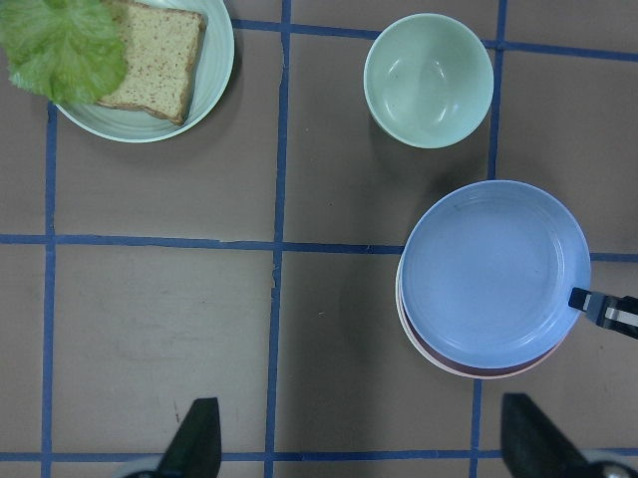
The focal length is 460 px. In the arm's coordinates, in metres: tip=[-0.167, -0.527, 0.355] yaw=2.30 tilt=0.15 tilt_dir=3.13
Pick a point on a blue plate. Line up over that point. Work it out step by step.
Blue plate: pixel (496, 254)
Going straight down, the gripper lands at: (302, 292)
Offset right in the image: about 0.225 m
Offset up in the image: about 0.037 m
Image right, in the arm's axes = (cos(yaw), sin(yaw)) = (cos(2.30), sin(2.30)) = (-0.666, 0.746)
Image up, in the arm's axes = (-sin(yaw), cos(yaw)) = (-0.746, -0.666)
Move = offset right * image right + offset up * image up = 0.225 * (-0.666, 0.746) + 0.037 * (-0.746, -0.666) = (-0.177, 0.143) m
Goal = tip + move = (-0.167, -0.527) + (-0.177, 0.143) = (-0.344, -0.384) m
Length of the move = sqrt((-0.177)^2 + 0.143^2) = 0.228 m
Lined up to begin with (within 0.02 m)? 0.228 >= 0.02, so no
